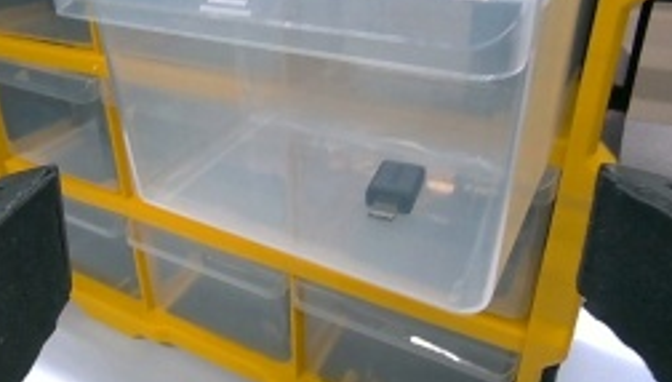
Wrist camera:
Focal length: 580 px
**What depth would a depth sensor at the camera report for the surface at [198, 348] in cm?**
38.8 cm

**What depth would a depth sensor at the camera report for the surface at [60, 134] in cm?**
36.3 cm

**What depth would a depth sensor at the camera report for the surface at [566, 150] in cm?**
21.5 cm

